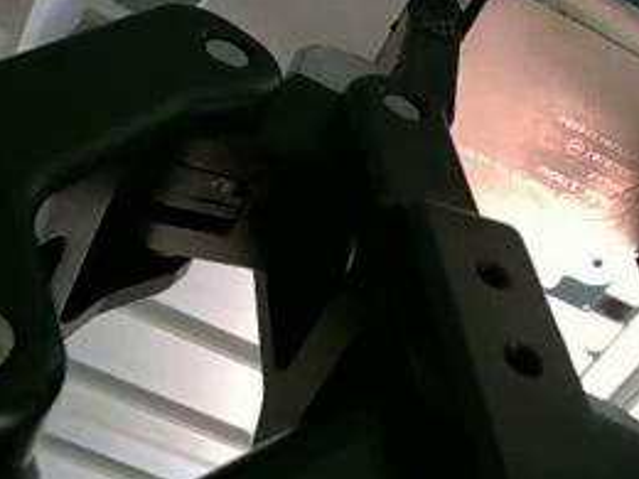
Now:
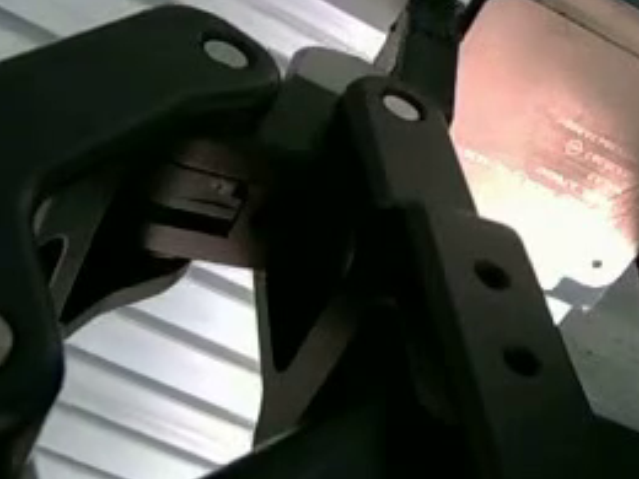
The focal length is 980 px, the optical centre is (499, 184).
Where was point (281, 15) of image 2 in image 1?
hidden
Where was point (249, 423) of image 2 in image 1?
out of view
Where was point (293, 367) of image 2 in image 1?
on the gripper
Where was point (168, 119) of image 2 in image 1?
on the gripper
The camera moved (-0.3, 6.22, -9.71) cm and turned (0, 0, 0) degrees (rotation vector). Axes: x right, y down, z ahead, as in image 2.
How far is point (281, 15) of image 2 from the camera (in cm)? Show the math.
Same point in image 1: hidden, so can't triangulate
Depth ≈ 38.7 cm
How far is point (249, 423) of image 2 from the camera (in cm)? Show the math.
Same point in image 1: out of view, so can't triangulate
Depth ≈ 51.3 cm
